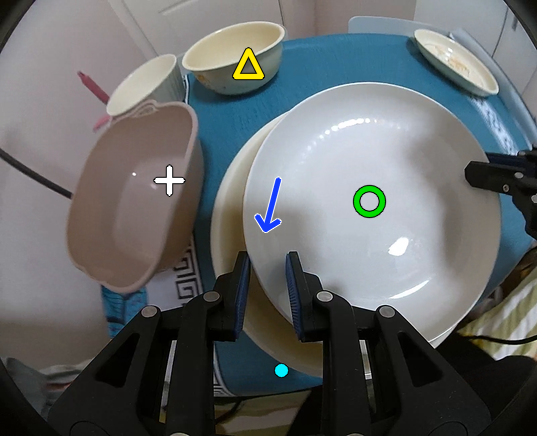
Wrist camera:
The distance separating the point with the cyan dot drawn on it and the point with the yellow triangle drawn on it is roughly 27.2 centimeters.
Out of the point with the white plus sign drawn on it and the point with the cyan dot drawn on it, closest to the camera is the point with the cyan dot drawn on it.
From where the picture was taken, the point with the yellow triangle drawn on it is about 16.1 centimeters away.
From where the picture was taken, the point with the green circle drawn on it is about 14.2 centimeters away.
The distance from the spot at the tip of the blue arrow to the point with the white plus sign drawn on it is 12.0 centimeters.
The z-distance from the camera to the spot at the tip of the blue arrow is 13.0 centimeters.
